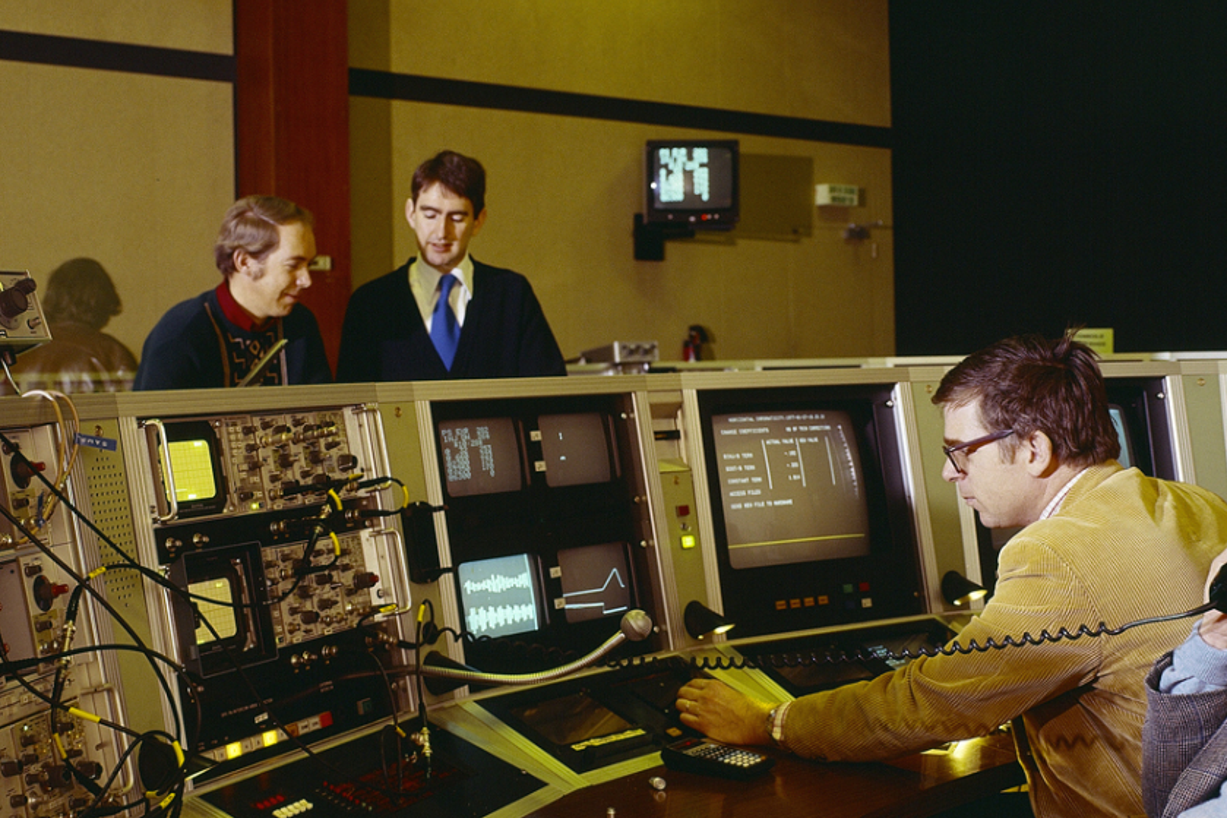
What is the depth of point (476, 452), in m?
2.209
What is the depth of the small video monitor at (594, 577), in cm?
237.1
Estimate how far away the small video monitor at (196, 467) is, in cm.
172.1
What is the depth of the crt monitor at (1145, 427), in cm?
326.2
